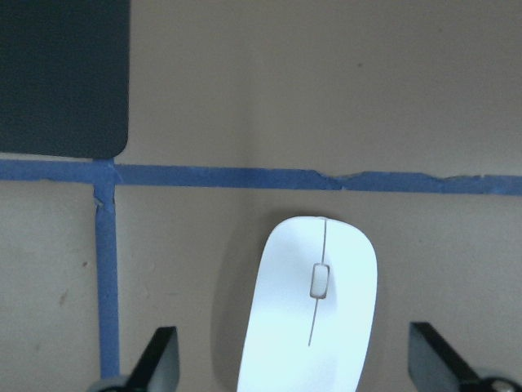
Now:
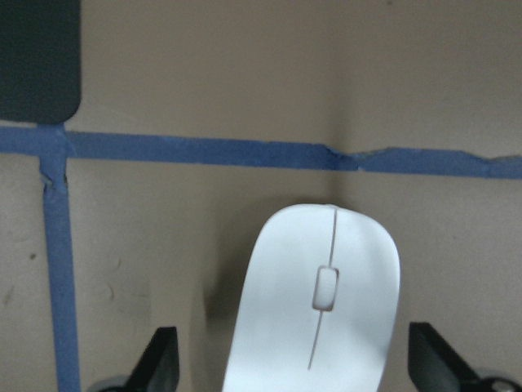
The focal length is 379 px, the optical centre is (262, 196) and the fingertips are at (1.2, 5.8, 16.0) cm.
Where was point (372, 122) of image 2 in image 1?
[351, 152]
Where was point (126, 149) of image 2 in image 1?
[161, 177]
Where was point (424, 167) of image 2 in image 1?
[393, 186]
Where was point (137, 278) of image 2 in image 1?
[168, 280]
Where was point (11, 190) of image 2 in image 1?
[71, 211]
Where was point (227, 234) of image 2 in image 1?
[241, 242]
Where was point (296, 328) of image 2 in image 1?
[298, 314]
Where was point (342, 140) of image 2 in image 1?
[328, 166]
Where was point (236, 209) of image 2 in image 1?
[247, 222]
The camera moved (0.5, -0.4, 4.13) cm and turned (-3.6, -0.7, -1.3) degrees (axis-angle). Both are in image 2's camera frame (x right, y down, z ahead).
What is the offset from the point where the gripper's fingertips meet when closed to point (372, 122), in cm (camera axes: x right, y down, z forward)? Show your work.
In image 1: (351, 152)
Lens distortion: small
With the camera's turn undone = (351, 152) rotated by (3.6, 0.7, 1.3) degrees = (358, 130)
Shift in x = 358 - 372 = -14 px
Pixels from centre = 358 - 262 = 96 px
Depth = (focal length * move right - pixels from centre * move ahead) / shift = (379 * 0.5 - 96 * 4.13) / (-14) = (189.5 - 396.48) / (-14) = -206.98 / (-14) = 14.8 cm
Right of the camera = (x - centre x) * depth / focal length = (372 - 262) * 14.8 / 379 = 4.3 cm
Down from the camera = (y - centre y) * depth / focal length = (122 - 196) * 14.8 / 379 = -2.9 cm
From the fingertips = (right, down, depth) - fingertips = (4.3, -2.9, 14.8) - (1.2, 5.8, 16.0) = (3.1, -8.7, -1.2) cm
If I closed now, would that point be between the fingertips? no
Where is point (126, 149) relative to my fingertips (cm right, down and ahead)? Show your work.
In image 1: (161, 177)
Lens distortion: small
With the camera's turn undone = (161, 177) rotated by (3.6, 0.7, 1.3) degrees = (166, 151)
Shift in x = 166 - 126 = 40 px
Pixels from centre = 166 - 262 = -96 px
Depth = (focal length * move right - pixels from centre * move ahead) / shift = (379 * 0.5 - (-96) * 4.13) / 40 = (189.5 - (-396.48)) / 40 = 585.98 / 40 = 14.6 cm
Right of the camera = (x - centre x) * depth / focal length = (126 - 262) * 14.6 / 379 = -5.2 cm
Down from the camera = (y - centre y) * depth / focal length = (149 - 196) * 14.6 / 379 = -1.8 cm
From the fingertips = (right, down, depth) - fingertips = (-5.2, -1.8, 14.6) - (1.2, 5.8, 16.0) = (-6.4, -7.6, -1.4) cm
If I closed now, would that point be between the fingertips? no
